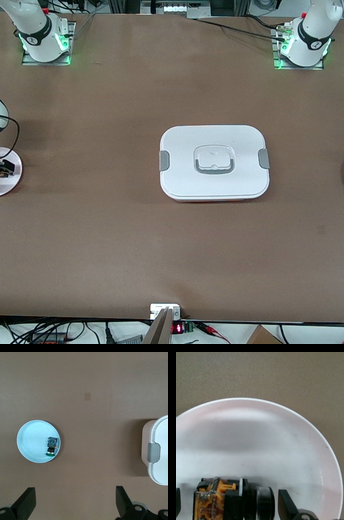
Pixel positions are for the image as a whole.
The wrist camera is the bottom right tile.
Gripper frame: the pale pink plate @ (240,441)'s up/down offset from the tool axis? Answer in a sentence.
In the gripper's frame, the pale pink plate @ (240,441) sits relative to its pointing line, up or down, at 0.053 m up.
How far should you strafe to line up with the orange switch @ (232,507)? Answer in a sentence.
Measured left/right from the fingertips, the orange switch @ (232,507) sits 0.003 m right.
By how much, and which way, is the pale pink plate @ (240,441) off to the side of the gripper? Answer in a sentence.
Seen from the wrist camera, the pale pink plate @ (240,441) is offset from the fingertips by 0.010 m right.
